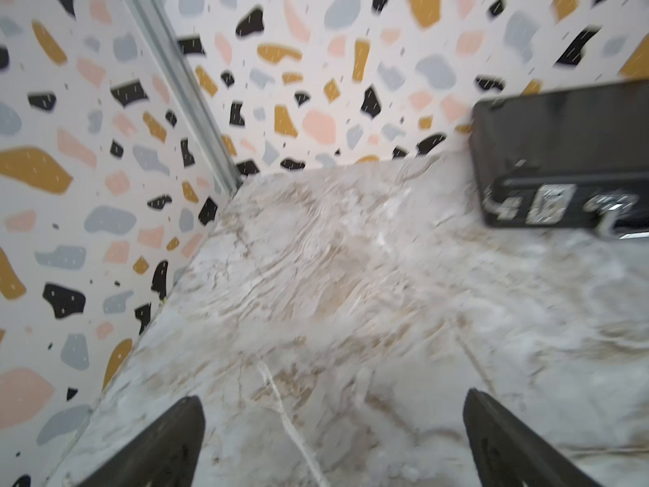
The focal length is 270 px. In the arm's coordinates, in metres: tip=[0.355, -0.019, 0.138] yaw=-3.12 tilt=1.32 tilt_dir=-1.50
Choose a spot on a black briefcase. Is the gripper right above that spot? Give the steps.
Black briefcase: at (610, 158)
Spot straight below the gripper: (368, 486)
Offset right in the image ≈ 0.250 m
Offset up in the image ≈ 0.203 m
Image right, in the arm's axes = (cos(yaw), sin(yaw)) = (cos(-3.12), sin(-3.12)) = (-1.000, -0.022)
Image up, in the arm's axes = (-sin(yaw), cos(yaw)) = (0.022, -1.000)
Move = offset right · image right + offset up · image up = 0.250 · (-1.000, -0.022) + 0.203 · (0.022, -1.000) = (-0.246, -0.209) m
Goal = tip + move = (0.355, -0.019) + (-0.246, -0.209) = (0.109, -0.228) m
Distance to move = √((-0.246)² + (-0.209)²) = 0.323 m
Lined up (within 0.02 m)? 0.323 ≥ 0.02, so no
